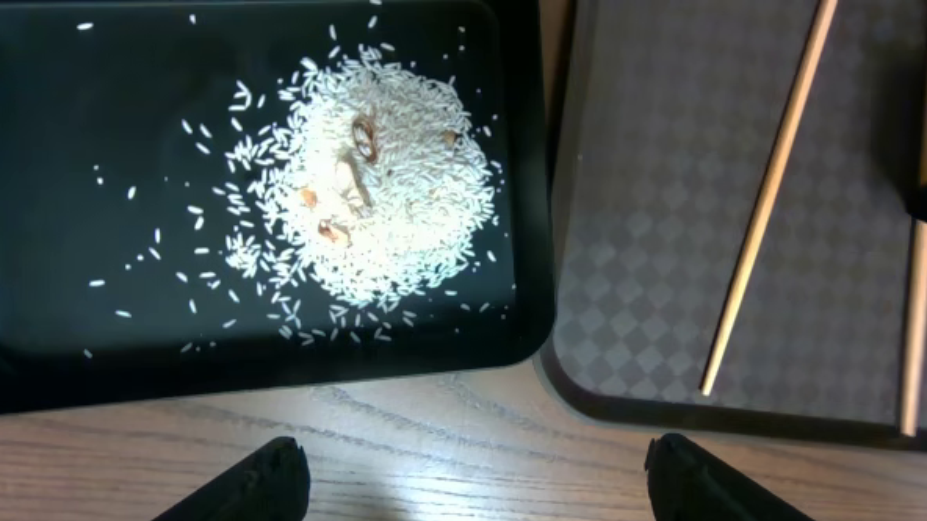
What is the depth gap between the gripper fingertips and the black tray located at (63, 235), along the approach direction only in cm?

15.4 centimetres

Which side of the fingers is the black tray located at (63, 235) on, and how far over in cm?

left by 19.5 centimetres

